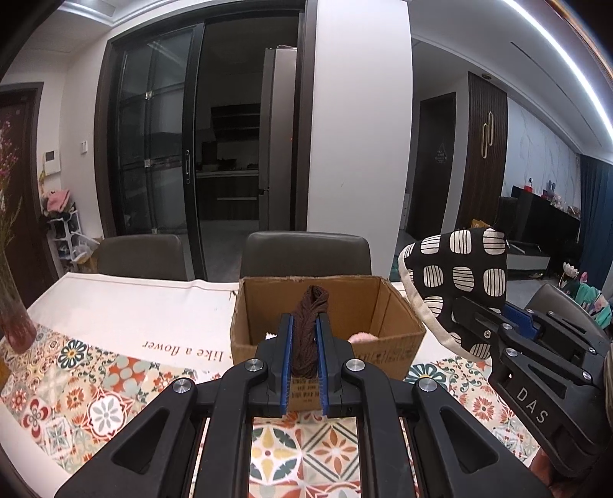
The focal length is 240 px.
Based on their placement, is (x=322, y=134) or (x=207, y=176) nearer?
(x=322, y=134)

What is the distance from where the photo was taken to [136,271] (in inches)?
24.22

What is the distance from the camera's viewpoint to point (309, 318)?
0.401ft

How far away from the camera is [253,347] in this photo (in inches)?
8.98

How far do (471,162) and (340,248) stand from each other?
2295mm

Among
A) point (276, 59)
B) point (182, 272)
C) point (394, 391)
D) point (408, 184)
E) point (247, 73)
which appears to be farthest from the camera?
point (408, 184)

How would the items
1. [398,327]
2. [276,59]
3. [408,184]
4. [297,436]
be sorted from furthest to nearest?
[408,184] → [276,59] → [398,327] → [297,436]

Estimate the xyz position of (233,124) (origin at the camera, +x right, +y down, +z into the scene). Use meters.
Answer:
(-1.017, -1.969, 2.890)

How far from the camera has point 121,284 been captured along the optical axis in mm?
563

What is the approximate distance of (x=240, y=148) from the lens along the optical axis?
3156 millimetres

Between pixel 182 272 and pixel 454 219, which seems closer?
pixel 182 272

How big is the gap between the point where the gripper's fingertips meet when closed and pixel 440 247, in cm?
11.1

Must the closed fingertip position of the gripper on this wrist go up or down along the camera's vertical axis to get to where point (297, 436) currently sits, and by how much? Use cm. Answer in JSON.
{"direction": "down", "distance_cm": 21.2}

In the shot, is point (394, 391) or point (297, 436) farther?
point (297, 436)

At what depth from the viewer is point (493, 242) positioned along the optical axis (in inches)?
4.43

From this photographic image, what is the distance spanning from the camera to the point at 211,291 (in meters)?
0.580

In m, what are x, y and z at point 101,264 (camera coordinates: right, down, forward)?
(-0.701, 0.014, 0.591)

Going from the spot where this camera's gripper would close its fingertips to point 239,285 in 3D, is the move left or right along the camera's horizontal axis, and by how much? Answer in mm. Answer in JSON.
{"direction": "left", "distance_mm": 93}

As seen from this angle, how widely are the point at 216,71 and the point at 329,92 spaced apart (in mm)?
2686

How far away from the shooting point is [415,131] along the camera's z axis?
295.4 cm

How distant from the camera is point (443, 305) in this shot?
0.146 meters

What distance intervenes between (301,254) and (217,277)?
1560 millimetres

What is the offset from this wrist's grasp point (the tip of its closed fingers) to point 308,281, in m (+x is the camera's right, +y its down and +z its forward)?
(0.008, -0.002, 0.238)

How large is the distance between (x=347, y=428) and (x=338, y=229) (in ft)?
4.055

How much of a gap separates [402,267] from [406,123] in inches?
53.43

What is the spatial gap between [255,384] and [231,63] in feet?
12.345

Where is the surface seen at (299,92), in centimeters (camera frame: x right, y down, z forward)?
(-2.5, -93.9, 107.1)
